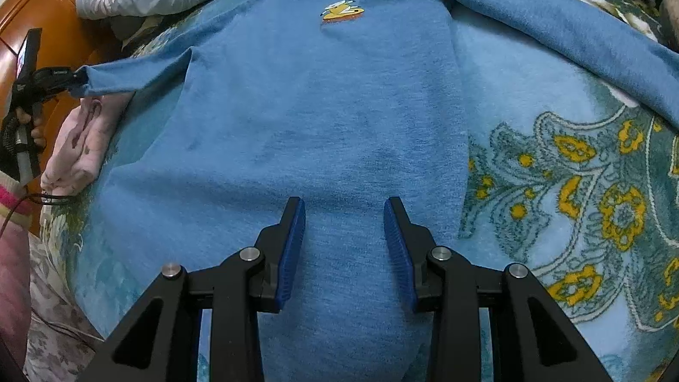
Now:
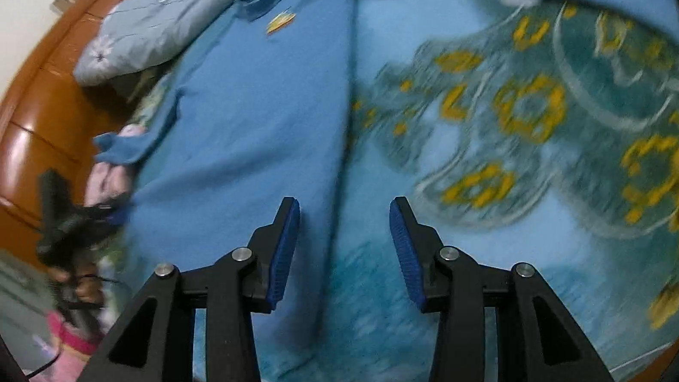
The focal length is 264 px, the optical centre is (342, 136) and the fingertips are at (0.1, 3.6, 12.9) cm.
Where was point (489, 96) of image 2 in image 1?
[598, 196]
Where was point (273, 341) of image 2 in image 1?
out of view
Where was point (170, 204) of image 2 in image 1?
[159, 202]
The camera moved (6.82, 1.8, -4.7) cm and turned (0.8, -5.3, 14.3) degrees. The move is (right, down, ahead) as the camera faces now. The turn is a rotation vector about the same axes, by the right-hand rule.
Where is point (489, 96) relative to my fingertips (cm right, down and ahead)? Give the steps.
Same point in image 1: (598, 196)
Lens distortion: too large to triangulate
Depth by eye ≈ 11.8 cm
Right of the camera ≈ 7.5 cm
Down from the camera ≈ -2.0 cm
Offset = (right, down, depth) − fingertips = (7.5, -2.0, 11.8) − (0.1, 3.6, 12.9) = (7.4, -5.6, -1.1) cm
Between the fingers? no
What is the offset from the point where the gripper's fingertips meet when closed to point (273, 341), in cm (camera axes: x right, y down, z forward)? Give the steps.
Same point in image 1: out of view, so can't triangulate
Depth by eye ≈ 11.3 cm
Right of the camera ≈ -3.9 cm
Down from the camera ≈ 11.7 cm
Offset = (right, down, depth) − fingertips = (-3.9, 11.7, 11.3) − (0.1, 3.6, 12.9) = (-4.0, 8.1, -1.6) cm
Between the fingers? no
